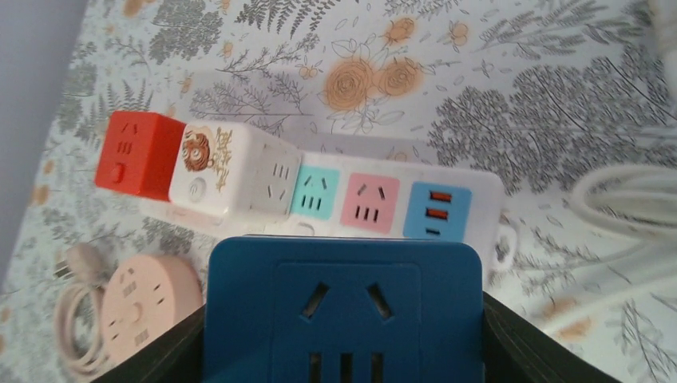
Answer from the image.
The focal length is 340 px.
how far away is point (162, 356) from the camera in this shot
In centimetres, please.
6.1cm
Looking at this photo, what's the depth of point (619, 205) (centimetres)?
16.2cm
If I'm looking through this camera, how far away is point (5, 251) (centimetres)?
49.9cm
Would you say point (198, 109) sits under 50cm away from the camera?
yes
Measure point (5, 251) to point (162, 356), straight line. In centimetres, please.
63.6cm
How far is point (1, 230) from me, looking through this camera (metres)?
0.496m
